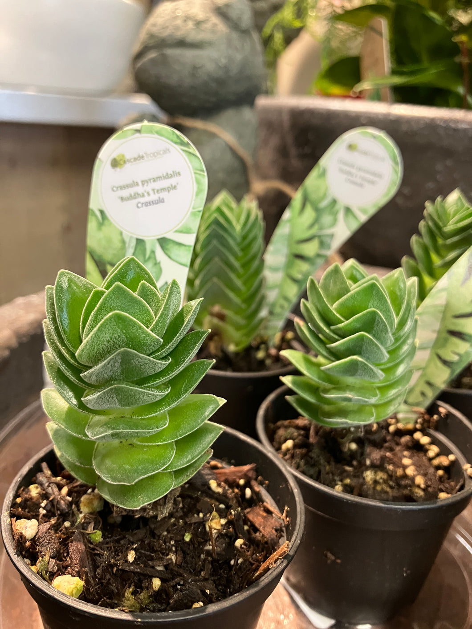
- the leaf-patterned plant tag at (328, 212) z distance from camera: 21 cm
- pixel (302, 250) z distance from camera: 22 cm
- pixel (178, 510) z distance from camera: 15 cm
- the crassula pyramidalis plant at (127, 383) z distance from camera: 13 cm
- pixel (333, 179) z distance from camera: 21 cm
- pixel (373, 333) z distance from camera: 15 cm
